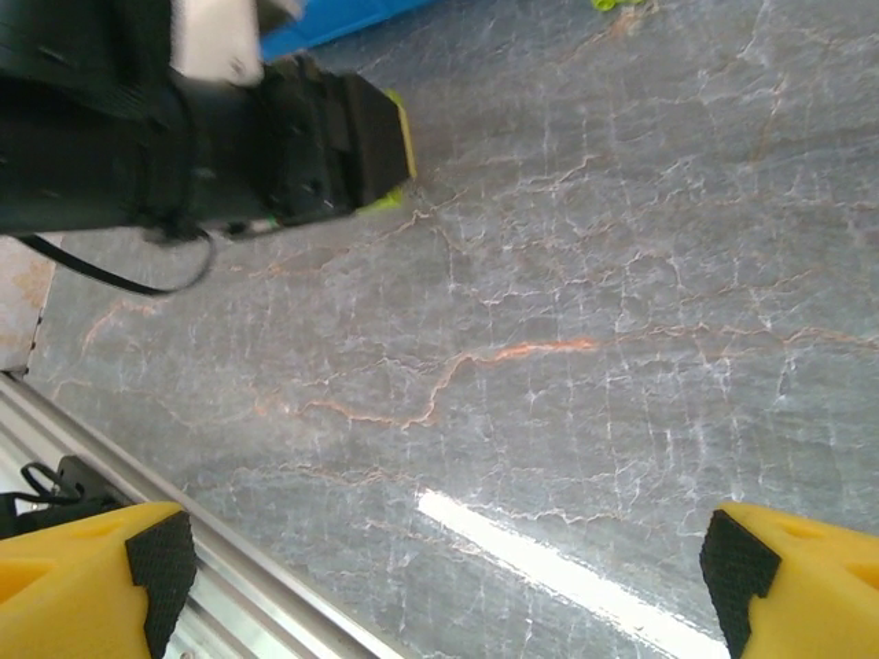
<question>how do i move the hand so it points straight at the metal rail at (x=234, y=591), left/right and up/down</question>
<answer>Left 0.149 m; down 0.260 m.</answer>
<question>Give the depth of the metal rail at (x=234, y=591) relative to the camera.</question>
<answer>0.375 m.</answer>
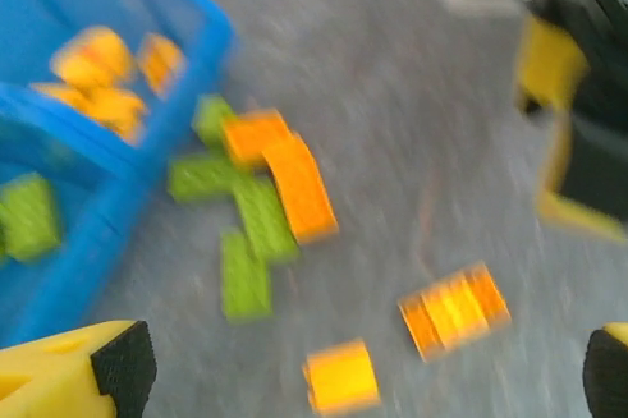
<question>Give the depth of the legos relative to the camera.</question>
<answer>0.370 m.</answer>
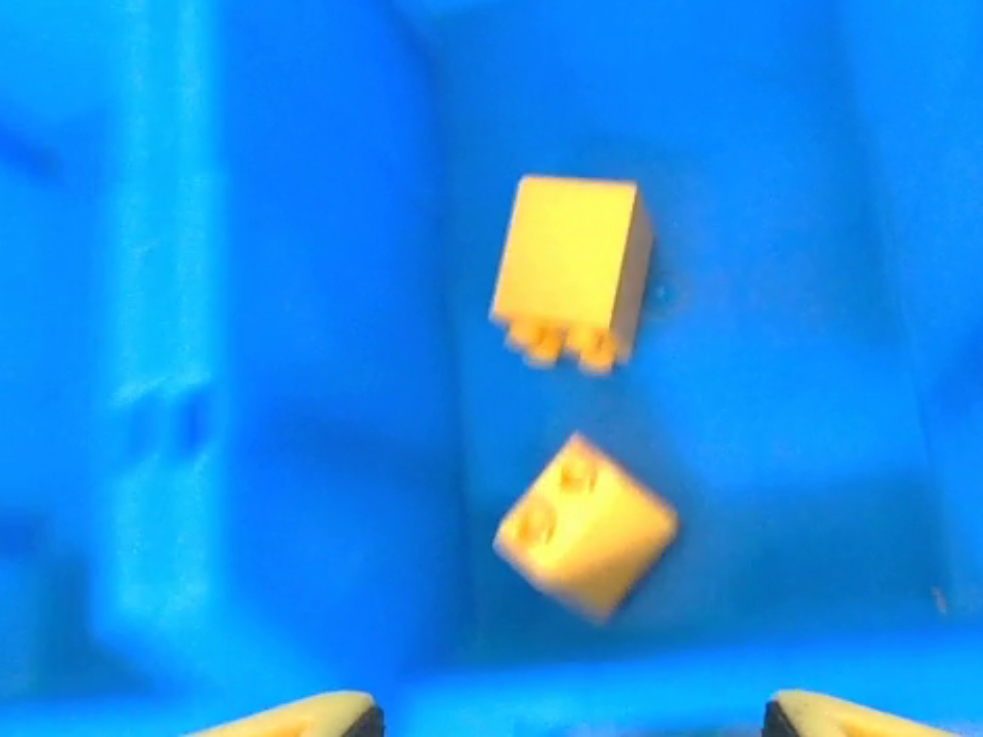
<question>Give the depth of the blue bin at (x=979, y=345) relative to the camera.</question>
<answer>0.154 m.</answer>
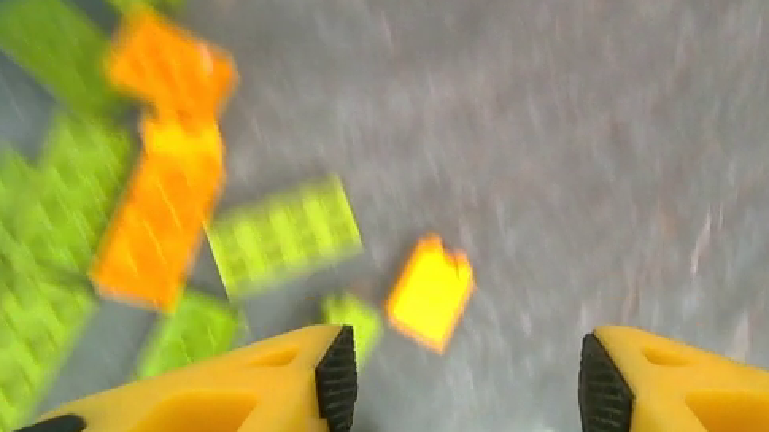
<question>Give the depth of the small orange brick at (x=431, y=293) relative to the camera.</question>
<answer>0.305 m.</answer>
